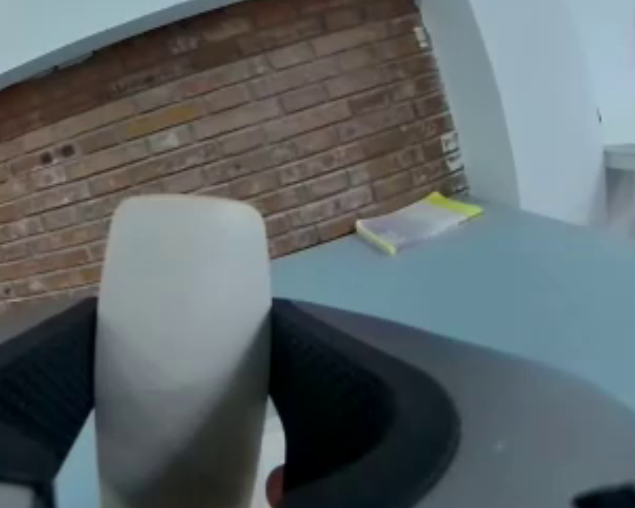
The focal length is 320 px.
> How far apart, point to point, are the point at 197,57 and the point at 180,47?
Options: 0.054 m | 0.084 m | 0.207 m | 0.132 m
0.054 m
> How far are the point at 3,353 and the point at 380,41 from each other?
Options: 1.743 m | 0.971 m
0.971 m
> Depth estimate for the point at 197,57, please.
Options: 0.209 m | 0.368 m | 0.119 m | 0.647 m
0.647 m
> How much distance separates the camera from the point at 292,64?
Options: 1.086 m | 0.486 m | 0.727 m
0.727 m
